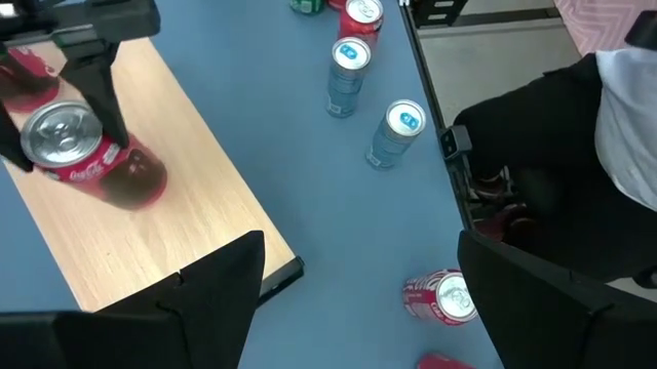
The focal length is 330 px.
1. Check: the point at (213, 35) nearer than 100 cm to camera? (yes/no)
Yes
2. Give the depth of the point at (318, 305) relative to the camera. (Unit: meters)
Its depth is about 0.503 m.
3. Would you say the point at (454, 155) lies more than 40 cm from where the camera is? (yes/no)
Yes
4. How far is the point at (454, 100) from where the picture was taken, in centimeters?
The camera is 159.7 cm from the point at (454, 100).
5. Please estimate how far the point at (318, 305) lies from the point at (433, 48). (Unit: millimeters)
My estimate is 1576 mm.
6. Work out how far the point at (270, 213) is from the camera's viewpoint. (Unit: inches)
I'd say 21.0 in.
